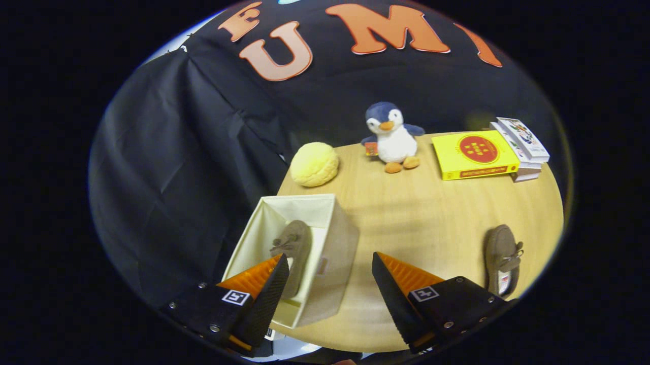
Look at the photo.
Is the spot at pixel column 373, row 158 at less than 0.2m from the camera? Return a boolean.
false
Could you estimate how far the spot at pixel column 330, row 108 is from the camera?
Roughly 0.625m.
